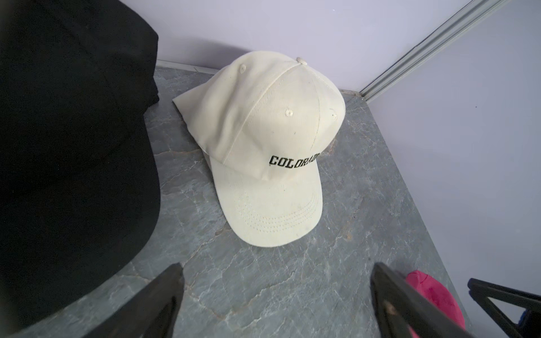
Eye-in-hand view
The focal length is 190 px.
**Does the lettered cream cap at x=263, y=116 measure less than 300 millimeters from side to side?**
Yep

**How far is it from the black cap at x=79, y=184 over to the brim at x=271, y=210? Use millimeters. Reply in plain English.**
I get 186 millimeters.

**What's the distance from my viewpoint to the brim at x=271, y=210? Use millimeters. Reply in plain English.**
251 millimeters from the camera.

